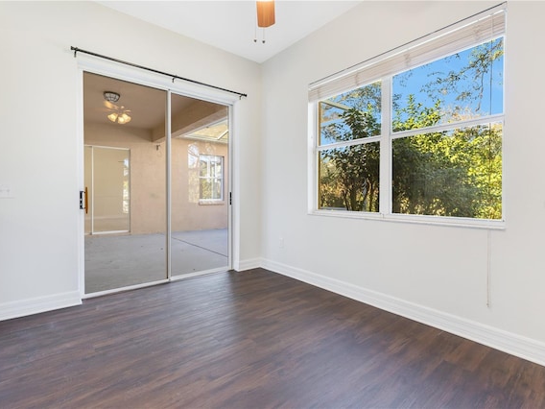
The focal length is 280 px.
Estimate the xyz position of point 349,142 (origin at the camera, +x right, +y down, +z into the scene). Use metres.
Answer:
(0.88, -0.70, 3.14)

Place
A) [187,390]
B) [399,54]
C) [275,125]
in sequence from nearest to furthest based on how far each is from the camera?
[187,390]
[399,54]
[275,125]

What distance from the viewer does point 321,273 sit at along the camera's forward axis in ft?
10.9

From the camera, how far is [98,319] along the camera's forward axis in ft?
7.99

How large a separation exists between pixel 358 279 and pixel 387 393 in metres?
1.44

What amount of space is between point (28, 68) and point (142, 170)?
59.1 inches

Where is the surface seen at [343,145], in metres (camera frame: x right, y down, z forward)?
(0.82, -0.69, 3.22)

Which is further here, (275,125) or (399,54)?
(275,125)

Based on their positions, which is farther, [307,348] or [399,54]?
[399,54]

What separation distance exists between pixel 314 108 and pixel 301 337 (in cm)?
266

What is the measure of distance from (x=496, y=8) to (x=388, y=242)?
2009 millimetres

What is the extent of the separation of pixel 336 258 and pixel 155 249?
8.77 feet

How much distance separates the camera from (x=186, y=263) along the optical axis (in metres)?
4.02

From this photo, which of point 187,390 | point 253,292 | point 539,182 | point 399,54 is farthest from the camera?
point 253,292

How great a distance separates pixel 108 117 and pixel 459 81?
3.76 m

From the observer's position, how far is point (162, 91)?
11.3 feet

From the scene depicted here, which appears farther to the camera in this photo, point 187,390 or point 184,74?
point 184,74

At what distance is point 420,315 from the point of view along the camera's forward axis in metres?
2.44

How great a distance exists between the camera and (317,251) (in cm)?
340

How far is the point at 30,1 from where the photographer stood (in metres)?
2.52

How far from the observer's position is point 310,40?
3.43 metres

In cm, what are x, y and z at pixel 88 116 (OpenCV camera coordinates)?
(-201, -96, 300)

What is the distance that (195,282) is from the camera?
11.3 feet
